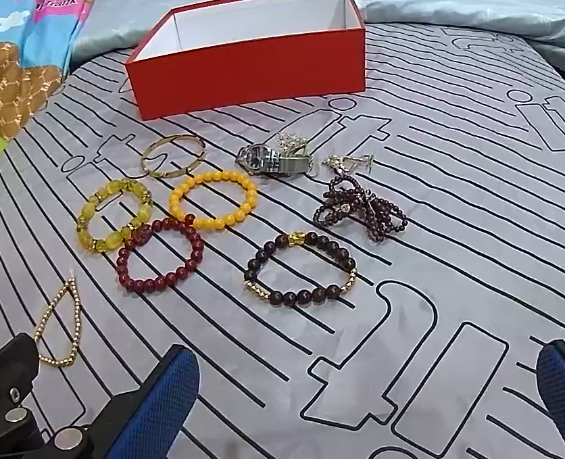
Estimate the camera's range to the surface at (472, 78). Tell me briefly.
The surface at (472, 78) sits 379 millimeters from the camera.
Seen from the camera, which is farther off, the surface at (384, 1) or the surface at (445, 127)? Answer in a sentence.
In terms of distance to the camera, between the surface at (384, 1) and the surface at (445, 127) the larger belongs to the surface at (384, 1).
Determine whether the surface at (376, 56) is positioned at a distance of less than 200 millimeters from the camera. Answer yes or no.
no
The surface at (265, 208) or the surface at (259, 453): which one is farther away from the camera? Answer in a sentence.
Between the surface at (265, 208) and the surface at (259, 453), the object deeper in the scene is the surface at (265, 208).
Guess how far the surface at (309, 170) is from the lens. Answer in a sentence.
The camera is separated from the surface at (309, 170) by 311 millimeters.
